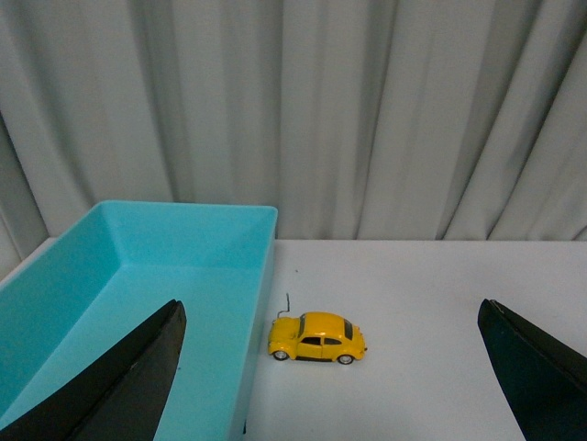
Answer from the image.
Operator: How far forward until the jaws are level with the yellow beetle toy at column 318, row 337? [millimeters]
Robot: Roughly 192 mm ahead of the tips.
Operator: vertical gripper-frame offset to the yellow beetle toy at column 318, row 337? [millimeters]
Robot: It's 220 mm down.
